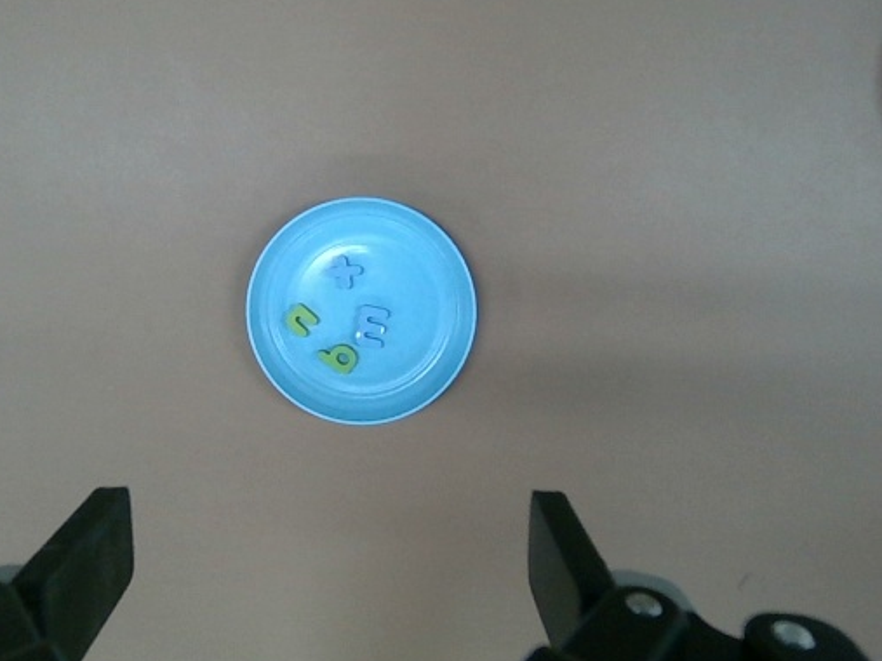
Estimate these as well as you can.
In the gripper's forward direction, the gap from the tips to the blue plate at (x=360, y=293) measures 17 inches.
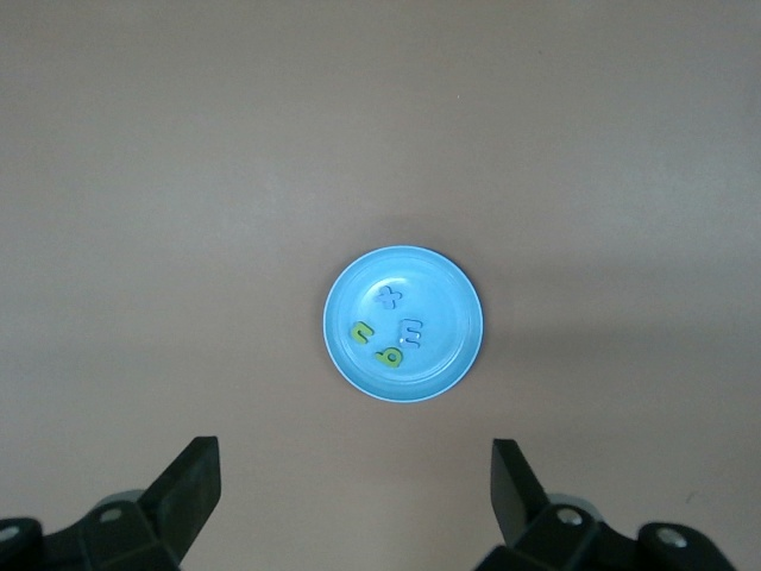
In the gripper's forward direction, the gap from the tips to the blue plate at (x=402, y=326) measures 17 inches.
